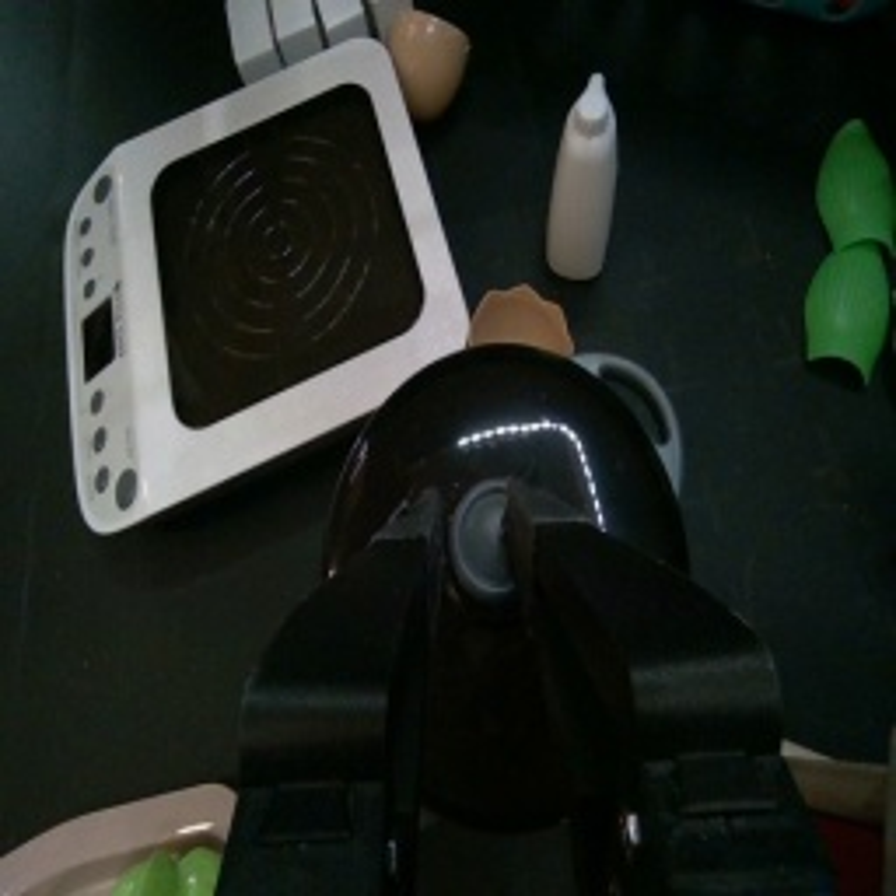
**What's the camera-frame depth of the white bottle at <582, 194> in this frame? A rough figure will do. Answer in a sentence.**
The distance from the camera to the white bottle at <582, 194> is 23 centimeters.

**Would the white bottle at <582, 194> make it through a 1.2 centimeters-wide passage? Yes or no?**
no

